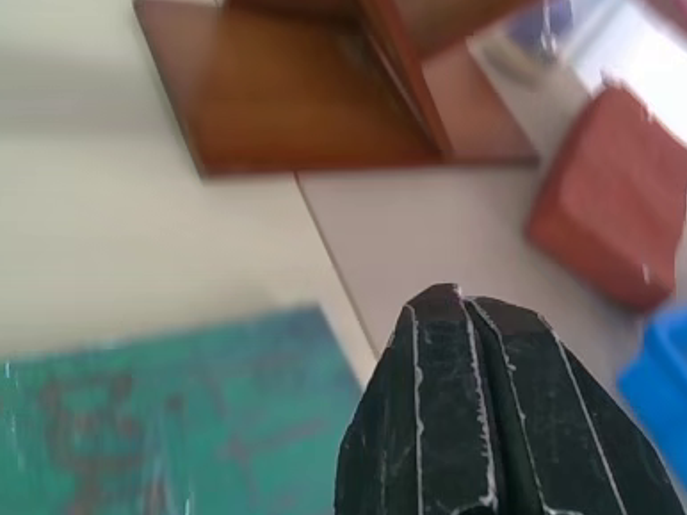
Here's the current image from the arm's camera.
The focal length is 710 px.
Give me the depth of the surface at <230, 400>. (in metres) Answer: 0.309
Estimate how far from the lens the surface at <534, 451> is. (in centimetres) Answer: 6.2
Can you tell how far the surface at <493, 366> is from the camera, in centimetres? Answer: 7.3
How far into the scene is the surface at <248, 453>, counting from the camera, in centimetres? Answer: 29.7
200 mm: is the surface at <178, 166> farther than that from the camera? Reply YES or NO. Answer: YES.
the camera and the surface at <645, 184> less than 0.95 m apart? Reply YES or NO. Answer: YES.
